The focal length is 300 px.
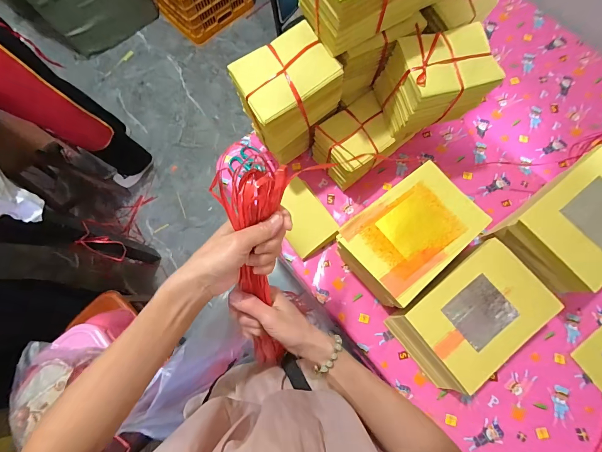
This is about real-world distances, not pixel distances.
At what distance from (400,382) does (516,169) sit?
1.834 feet

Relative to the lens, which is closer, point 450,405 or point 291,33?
point 291,33

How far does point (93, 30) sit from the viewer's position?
156.9 centimetres

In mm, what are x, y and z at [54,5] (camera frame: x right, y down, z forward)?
(-1160, -1037, 1411)

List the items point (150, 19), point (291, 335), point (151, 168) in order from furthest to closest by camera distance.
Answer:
point (150, 19) → point (151, 168) → point (291, 335)

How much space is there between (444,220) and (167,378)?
65.9 cm

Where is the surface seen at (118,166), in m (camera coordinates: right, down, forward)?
(-0.874, -0.284, 1.438)

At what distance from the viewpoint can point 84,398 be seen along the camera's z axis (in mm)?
276

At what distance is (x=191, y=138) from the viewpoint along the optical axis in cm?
157.9

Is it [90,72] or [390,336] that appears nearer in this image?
[390,336]

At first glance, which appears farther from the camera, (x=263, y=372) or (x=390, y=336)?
(x=390, y=336)

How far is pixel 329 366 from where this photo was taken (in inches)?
14.14

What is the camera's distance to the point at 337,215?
2.303 feet

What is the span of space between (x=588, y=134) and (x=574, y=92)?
0.401 ft

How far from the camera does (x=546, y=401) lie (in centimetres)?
57.9

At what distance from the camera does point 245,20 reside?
5.804 ft

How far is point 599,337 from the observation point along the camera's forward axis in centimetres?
61.6

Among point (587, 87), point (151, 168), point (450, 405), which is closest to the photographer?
point (450, 405)

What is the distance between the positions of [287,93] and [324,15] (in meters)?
0.121

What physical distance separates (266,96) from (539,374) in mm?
743

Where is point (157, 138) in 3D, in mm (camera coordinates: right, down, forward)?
(-755, -461, 1572)

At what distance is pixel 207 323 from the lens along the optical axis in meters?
0.835

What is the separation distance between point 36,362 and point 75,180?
0.957m
